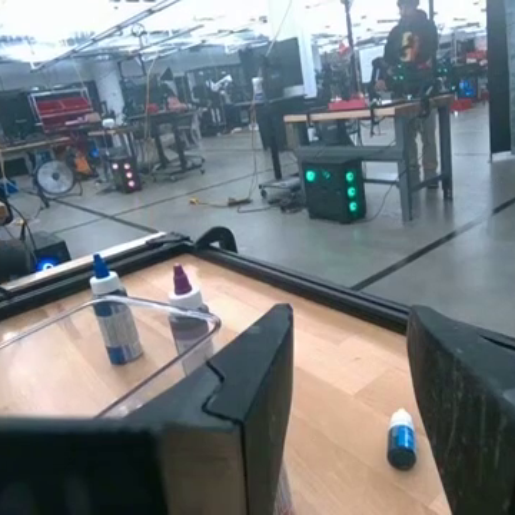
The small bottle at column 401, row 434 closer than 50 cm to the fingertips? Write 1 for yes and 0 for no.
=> 1
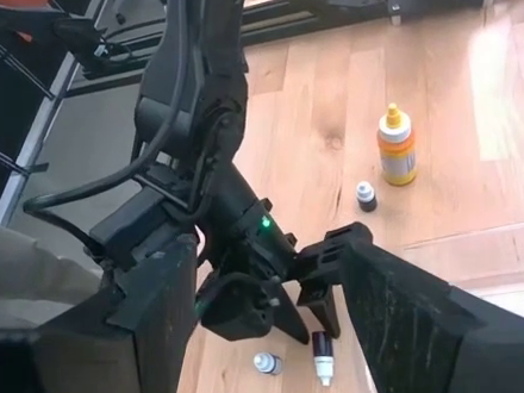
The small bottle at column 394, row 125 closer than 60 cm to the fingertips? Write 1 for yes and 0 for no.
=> 1
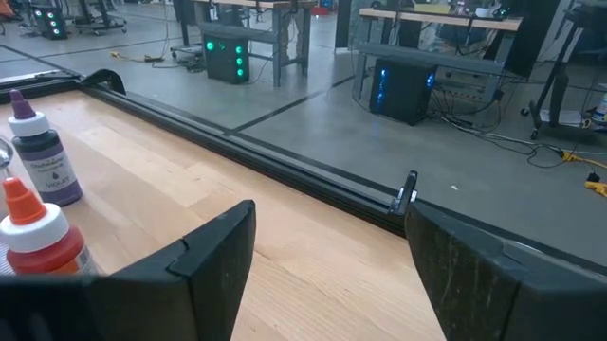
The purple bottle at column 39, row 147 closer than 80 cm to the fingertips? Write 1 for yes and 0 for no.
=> 1
